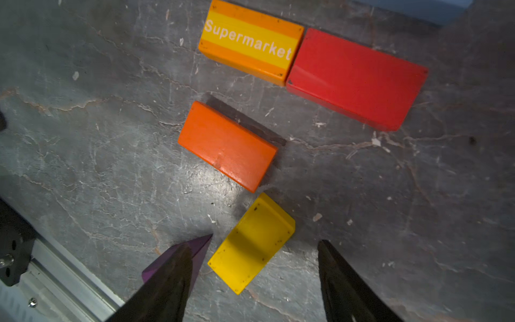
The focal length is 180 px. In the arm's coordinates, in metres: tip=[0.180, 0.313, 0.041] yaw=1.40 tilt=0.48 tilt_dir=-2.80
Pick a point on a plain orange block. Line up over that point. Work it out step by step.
Plain orange block: at (227, 146)
Going straight down, the gripper lands at: (260, 243)
Error right in the picture ≈ -0.021 m
Error up in the picture ≈ 0.055 m
Picture right, in the arm's axes = (cos(yaw), sin(yaw)) = (cos(1.40), sin(1.40)) = (0.170, 0.985)
Picture up, in the arm's axes = (-sin(yaw), cos(yaw)) = (-0.985, 0.170)
Move = error right × picture right + error up × picture up = -0.021 × (0.170, 0.985) + 0.055 × (-0.985, 0.170) = (-0.058, -0.011) m
New position = tip + move = (0.180, 0.313) + (-0.058, -0.011) = (0.122, 0.302) m
Length of the move = √((-0.058)² + (-0.011)²) = 0.059 m
Already lined up (within 0.02 m)? 0.059 ≥ 0.02, so no
